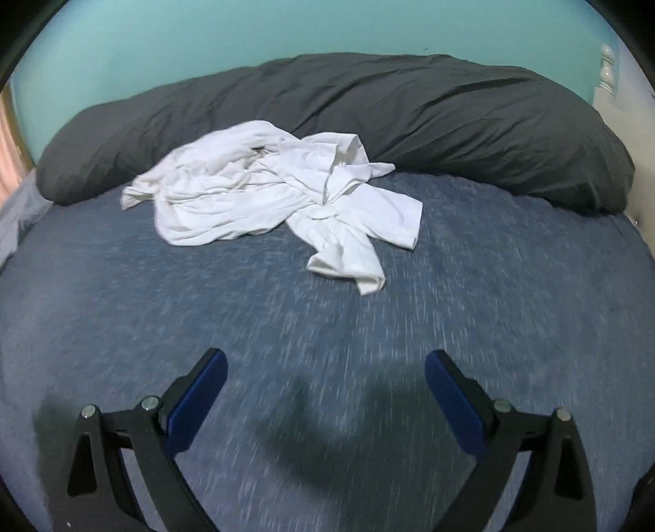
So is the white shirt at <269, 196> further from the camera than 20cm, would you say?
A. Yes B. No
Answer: A
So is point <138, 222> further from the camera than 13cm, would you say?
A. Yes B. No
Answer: A
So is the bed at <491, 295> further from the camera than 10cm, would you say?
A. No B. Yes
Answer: B
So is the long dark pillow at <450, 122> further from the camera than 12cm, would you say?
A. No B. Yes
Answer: B
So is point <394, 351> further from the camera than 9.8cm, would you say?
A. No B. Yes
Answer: B
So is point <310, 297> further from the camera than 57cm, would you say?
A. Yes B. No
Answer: B
